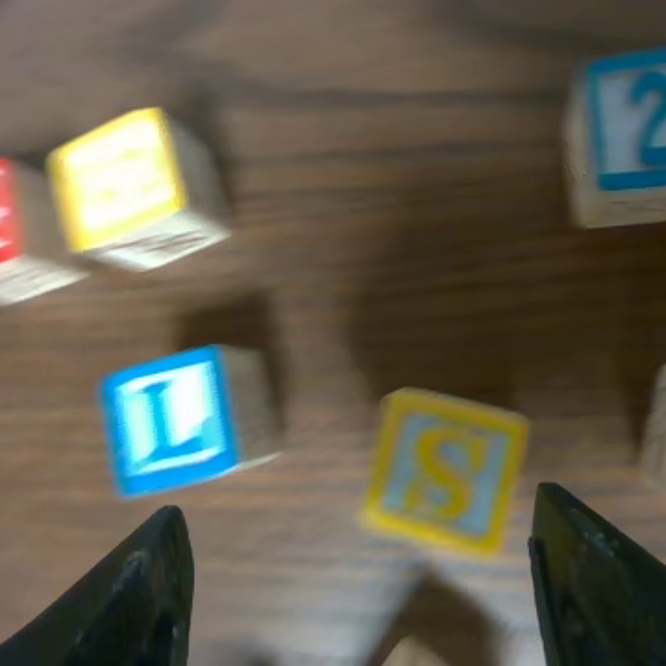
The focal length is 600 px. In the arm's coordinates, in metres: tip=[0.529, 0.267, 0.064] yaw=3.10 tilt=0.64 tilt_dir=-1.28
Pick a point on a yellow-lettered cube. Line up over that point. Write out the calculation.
Yellow-lettered cube: at (454, 441)
Spot straight below the gripper: (382, 520)
Error right in the picture ≈ 0.015 m
Error up in the picture ≈ 0.017 m
Picture right, in the arm's axes = (cos(yaw), sin(yaw)) = (cos(3.10), sin(3.10)) = (-0.999, 0.042)
Picture up, in the arm's axes = (-sin(yaw), cos(yaw)) = (-0.042, -0.999)
Move = error right × picture right + error up × picture up = 0.015 × (-0.999, 0.042) + 0.017 × (-0.042, -0.999) = (-0.016, -0.016) m
Goal = tip + move = (0.529, 0.267) + (-0.016, -0.016) = (0.513, 0.251) m
Distance to move = √((-0.016)² + (-0.016)²) = 0.023 m
Lined up before the move (within 0.02 m)? 0.023 ≥ 0.02, so no
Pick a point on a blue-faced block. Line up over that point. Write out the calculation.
Blue-faced block: at (187, 404)
Spot straight below the gripper: (382, 520)
Error right in the picture ≈ -0.046 m
Error up in the picture ≈ 0.024 m
Picture right, in the arm's axes = (cos(yaw), sin(yaw)) = (cos(3.10), sin(3.10)) = (-0.999, 0.042)
Picture up, in the arm's axes = (-sin(yaw), cos(yaw)) = (-0.042, -0.999)
Move = error right × picture right + error up × picture up = -0.046 × (-0.999, 0.042) + 0.024 × (-0.042, -0.999) = (0.045, -0.026) m
Goal = tip + move = (0.529, 0.267) + (0.045, -0.026) = (0.574, 0.241) m
Distance to move = √(0.045² + (-0.026)²) = 0.052 m
Lined up before the move (within 0.02 m)? 0.052 ≥ 0.02, so no
